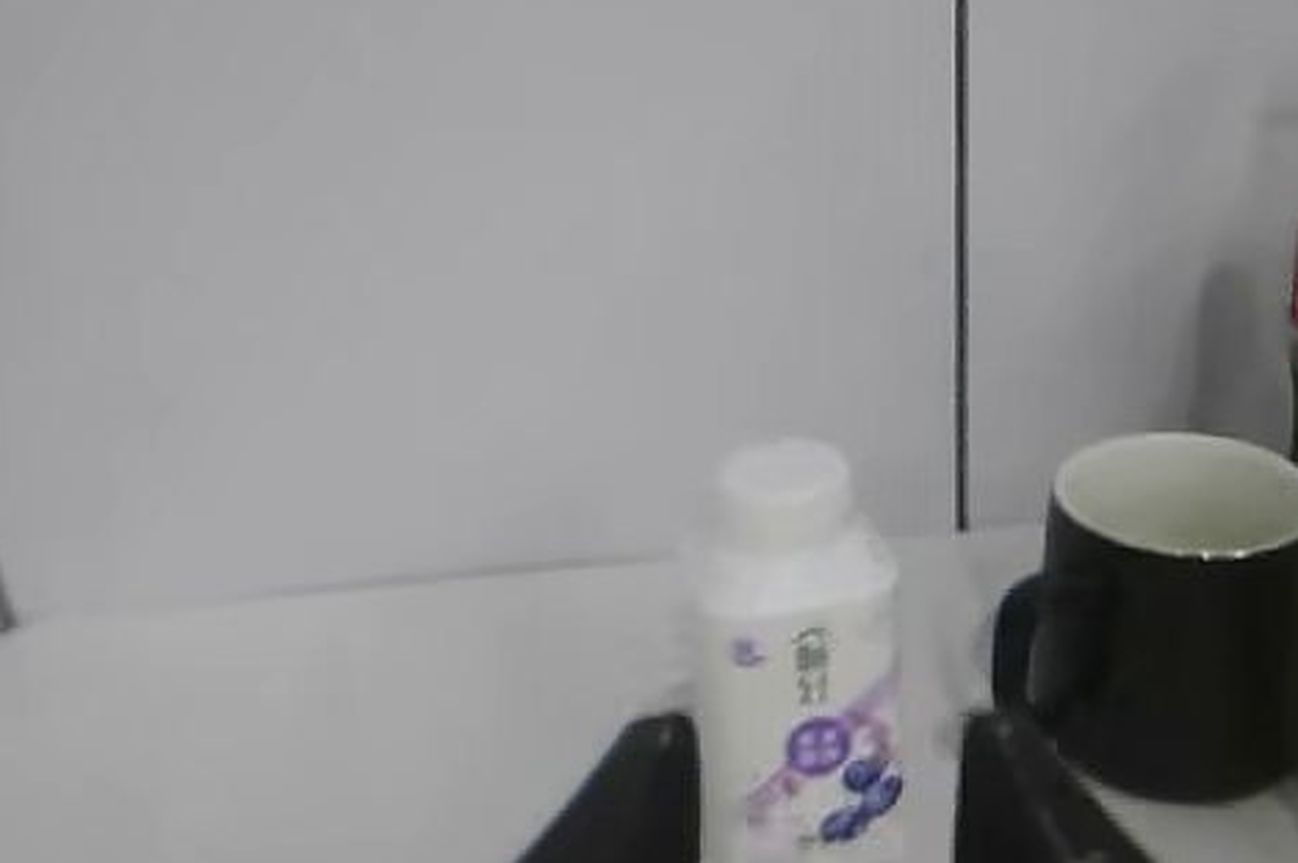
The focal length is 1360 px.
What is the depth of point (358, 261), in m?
0.51
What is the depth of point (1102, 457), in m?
0.45
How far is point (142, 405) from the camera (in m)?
0.52
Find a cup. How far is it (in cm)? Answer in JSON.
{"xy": [1163, 634], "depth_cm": 40.1}
